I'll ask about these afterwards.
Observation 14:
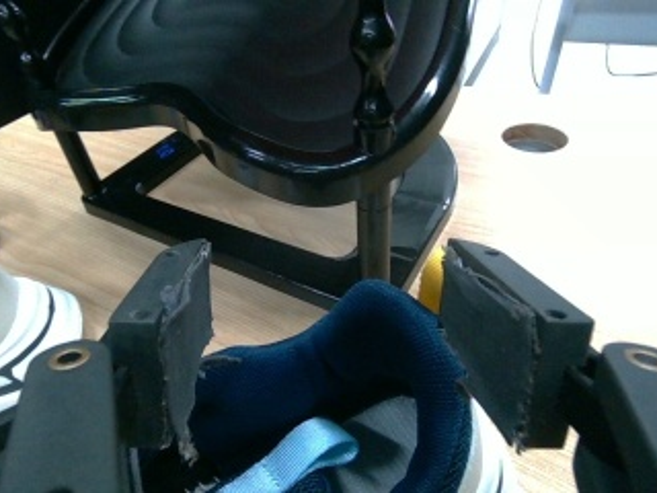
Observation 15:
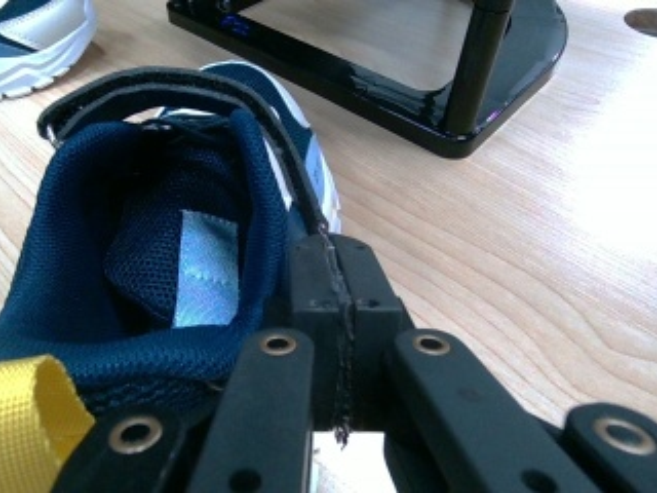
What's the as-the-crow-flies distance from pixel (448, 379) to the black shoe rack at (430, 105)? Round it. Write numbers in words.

twenty-two centimetres

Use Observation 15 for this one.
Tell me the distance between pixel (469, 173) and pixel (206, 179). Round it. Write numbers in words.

fifteen centimetres

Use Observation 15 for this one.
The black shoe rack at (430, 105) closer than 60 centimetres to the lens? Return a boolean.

true

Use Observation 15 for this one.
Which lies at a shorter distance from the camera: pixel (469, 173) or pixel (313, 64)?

pixel (469, 173)

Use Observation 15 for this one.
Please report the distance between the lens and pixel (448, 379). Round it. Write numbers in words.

seven centimetres

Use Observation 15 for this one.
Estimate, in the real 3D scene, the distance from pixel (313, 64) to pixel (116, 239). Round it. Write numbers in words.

nineteen centimetres

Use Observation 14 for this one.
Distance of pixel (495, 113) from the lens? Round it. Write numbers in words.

forty-two centimetres

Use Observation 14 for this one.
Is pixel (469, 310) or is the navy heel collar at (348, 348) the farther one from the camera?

the navy heel collar at (348, 348)

